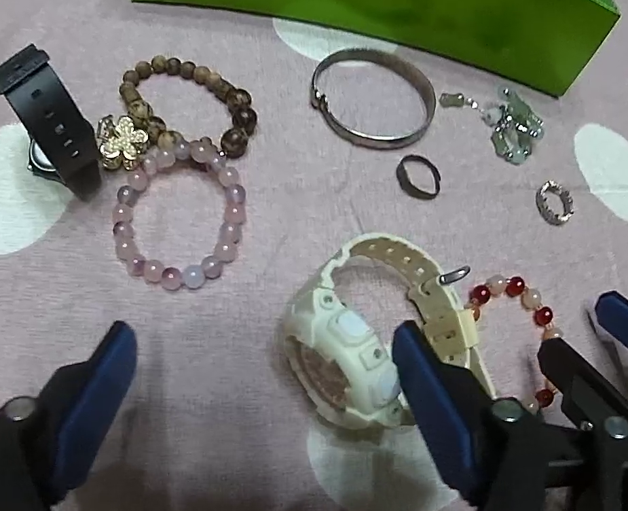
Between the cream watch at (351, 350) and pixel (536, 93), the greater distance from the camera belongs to pixel (536, 93).
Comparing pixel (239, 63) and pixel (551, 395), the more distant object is pixel (239, 63).
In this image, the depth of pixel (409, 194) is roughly 17 cm.
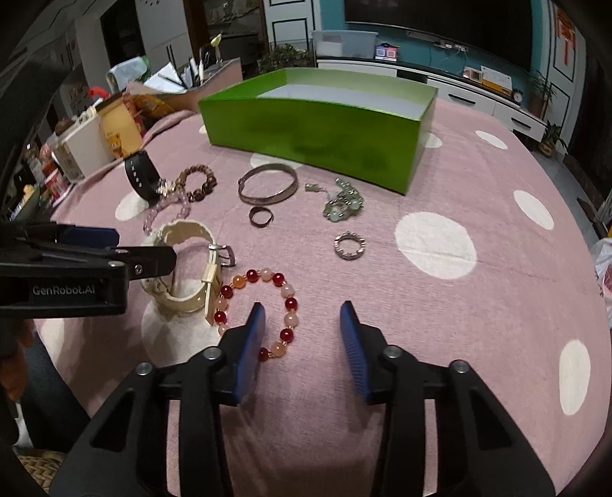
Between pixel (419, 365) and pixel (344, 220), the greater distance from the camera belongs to pixel (344, 220).
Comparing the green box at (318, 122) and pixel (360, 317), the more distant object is the green box at (318, 122).
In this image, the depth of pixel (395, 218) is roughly 18 cm.
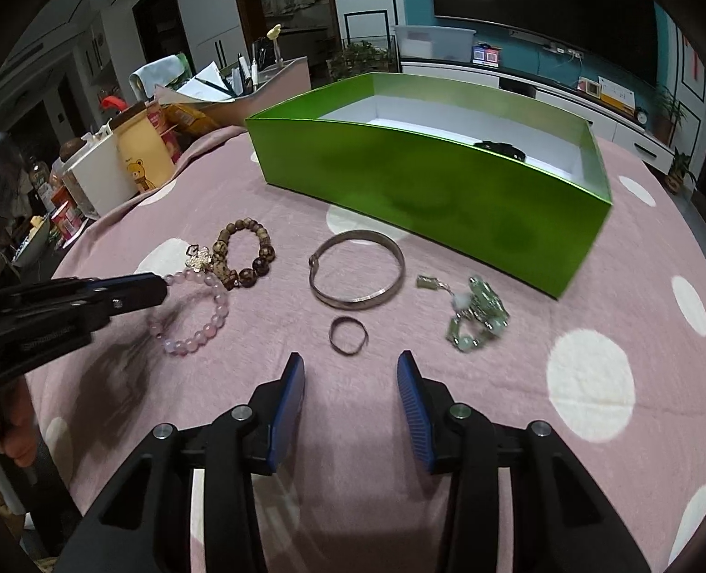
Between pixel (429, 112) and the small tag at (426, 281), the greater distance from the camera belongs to pixel (429, 112).
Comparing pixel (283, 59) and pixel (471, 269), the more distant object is pixel (283, 59).
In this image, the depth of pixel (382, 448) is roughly 11 cm.
